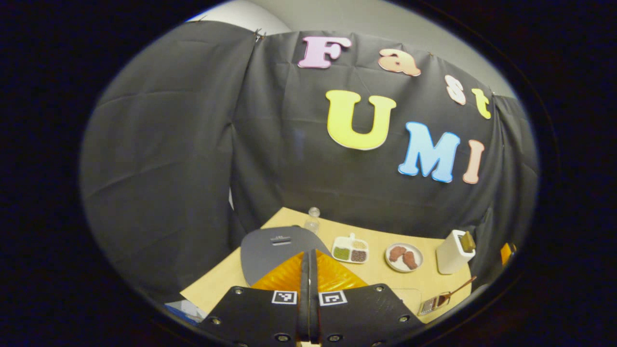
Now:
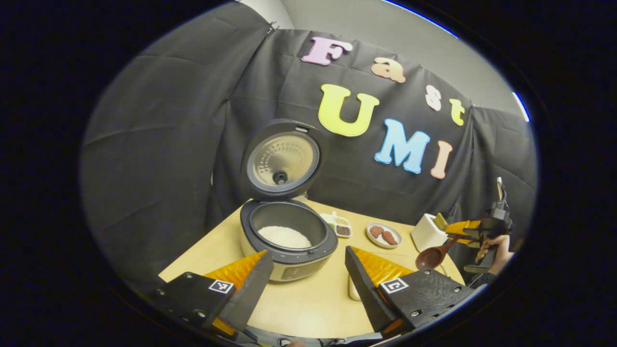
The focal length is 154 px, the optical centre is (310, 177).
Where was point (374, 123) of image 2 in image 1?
[393, 129]
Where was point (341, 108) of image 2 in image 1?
[352, 117]
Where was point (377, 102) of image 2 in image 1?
[393, 104]
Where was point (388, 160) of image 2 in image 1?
[414, 171]
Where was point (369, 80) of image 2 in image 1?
[379, 78]
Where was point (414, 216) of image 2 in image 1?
[444, 228]
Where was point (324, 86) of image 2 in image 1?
[329, 94]
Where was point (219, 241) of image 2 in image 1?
[230, 269]
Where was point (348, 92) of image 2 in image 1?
[357, 97]
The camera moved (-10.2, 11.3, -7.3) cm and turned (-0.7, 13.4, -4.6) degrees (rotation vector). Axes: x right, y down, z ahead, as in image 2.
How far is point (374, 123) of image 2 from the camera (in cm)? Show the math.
Same point in image 1: (393, 129)
Lens distortion: too large to triangulate
Estimated depth ≈ 79.7 cm
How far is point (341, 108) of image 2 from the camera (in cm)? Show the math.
Same point in image 1: (352, 117)
Lens distortion: too large to triangulate
Estimated depth ≈ 77.1 cm
